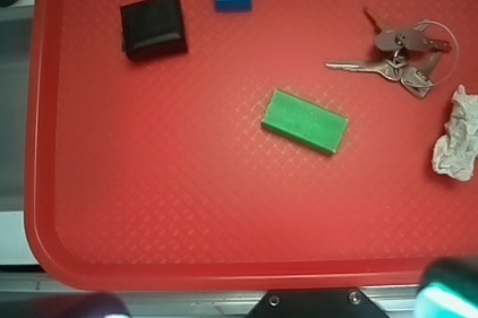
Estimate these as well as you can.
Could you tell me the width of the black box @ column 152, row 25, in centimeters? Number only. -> 4.8
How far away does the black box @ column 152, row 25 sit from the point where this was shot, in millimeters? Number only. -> 278
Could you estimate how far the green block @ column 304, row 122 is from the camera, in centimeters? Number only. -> 28.3
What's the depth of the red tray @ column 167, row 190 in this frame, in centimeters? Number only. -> 28.9
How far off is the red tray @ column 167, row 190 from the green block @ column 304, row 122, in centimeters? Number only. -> 11.8
